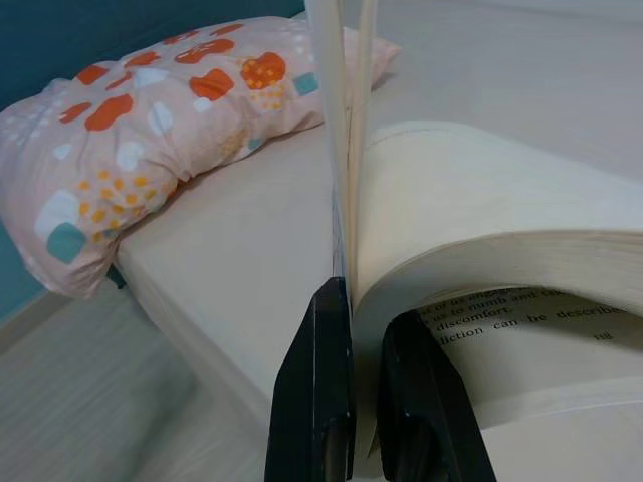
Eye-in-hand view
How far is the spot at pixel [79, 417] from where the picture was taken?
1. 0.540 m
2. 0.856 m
2
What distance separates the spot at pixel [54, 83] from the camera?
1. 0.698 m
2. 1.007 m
1
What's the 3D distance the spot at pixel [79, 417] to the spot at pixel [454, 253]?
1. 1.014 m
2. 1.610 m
1
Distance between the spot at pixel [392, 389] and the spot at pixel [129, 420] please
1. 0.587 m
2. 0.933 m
2
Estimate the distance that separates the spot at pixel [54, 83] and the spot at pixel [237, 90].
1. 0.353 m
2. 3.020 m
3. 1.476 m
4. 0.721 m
1
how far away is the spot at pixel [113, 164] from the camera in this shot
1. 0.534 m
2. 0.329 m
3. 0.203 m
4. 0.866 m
1
